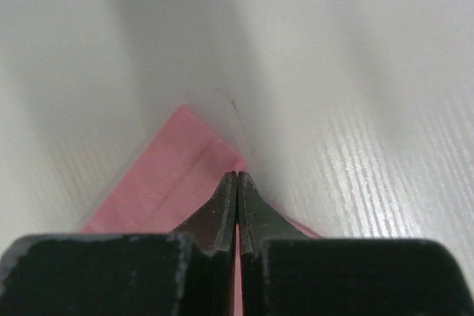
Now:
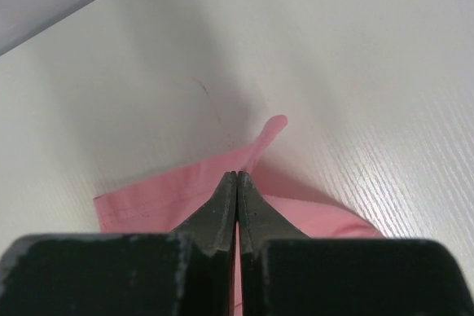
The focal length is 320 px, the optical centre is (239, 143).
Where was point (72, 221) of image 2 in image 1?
hidden
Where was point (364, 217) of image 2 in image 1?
hidden
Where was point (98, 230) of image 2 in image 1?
hidden
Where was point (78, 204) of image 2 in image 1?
hidden
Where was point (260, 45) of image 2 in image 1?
[323, 47]
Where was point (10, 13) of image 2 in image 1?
out of view
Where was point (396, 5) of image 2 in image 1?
out of view
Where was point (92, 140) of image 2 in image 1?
[64, 166]
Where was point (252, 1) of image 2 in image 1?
out of view
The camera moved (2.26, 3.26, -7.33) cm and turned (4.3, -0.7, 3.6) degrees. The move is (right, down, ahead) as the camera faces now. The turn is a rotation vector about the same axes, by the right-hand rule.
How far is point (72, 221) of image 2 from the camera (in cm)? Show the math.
Same point in image 1: hidden, so can't triangulate
Depth by eye ≈ 24.7 cm
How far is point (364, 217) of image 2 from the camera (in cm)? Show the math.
Same point in image 1: hidden, so can't triangulate
Depth by eye ≈ 21.6 cm
